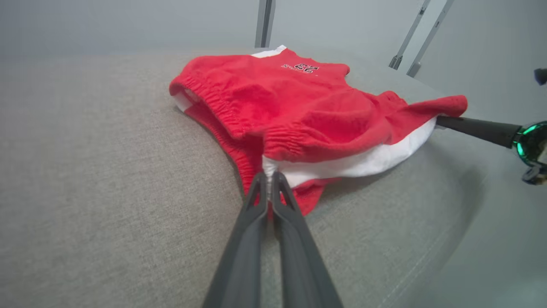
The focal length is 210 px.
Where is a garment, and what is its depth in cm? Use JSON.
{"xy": [335, 119], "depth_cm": 17.4}
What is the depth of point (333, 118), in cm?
17.3
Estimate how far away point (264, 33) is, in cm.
75.8
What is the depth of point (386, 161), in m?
0.200
